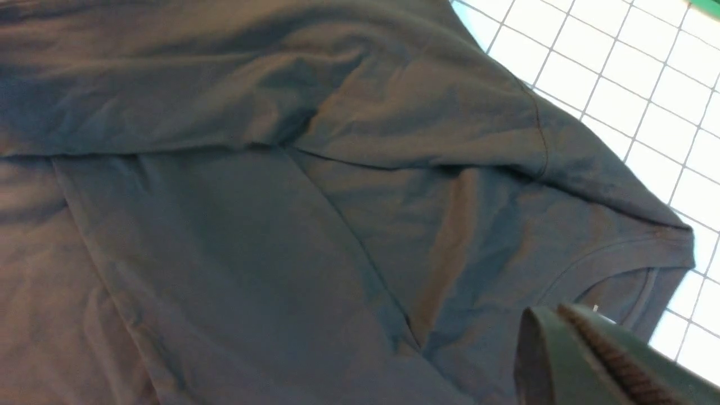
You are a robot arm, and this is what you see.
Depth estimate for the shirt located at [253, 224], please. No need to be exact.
0.39 m
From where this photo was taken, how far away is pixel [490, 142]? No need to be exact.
0.41 m
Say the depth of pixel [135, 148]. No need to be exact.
0.39 m
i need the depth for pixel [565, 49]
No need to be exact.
0.44 m
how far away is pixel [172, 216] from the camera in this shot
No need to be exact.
0.38 m
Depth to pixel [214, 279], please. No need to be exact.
0.38 m
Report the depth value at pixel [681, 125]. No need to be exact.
0.43 m
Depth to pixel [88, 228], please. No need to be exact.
0.38 m
